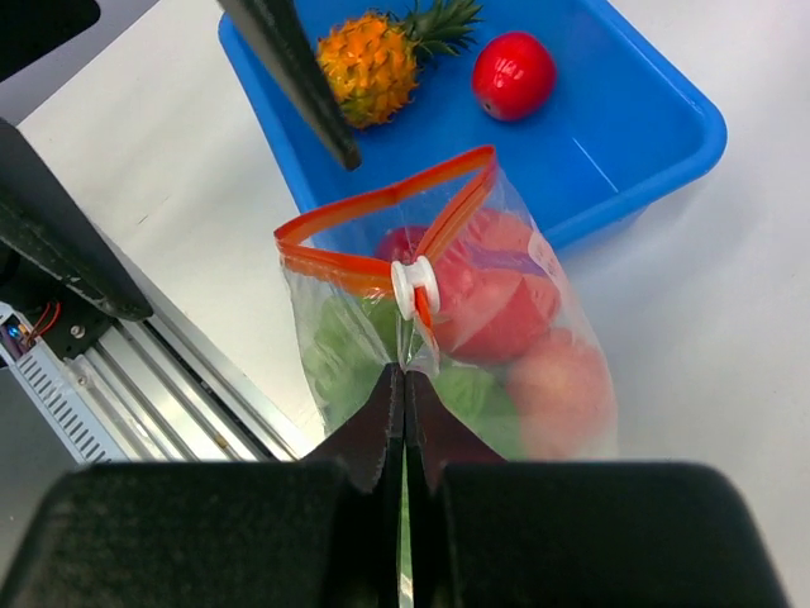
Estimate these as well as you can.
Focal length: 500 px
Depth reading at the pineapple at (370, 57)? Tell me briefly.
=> About 0.470 meters from the camera.
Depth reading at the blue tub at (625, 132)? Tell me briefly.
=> About 0.438 meters from the camera.
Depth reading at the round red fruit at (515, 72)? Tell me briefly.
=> About 0.467 meters from the camera.
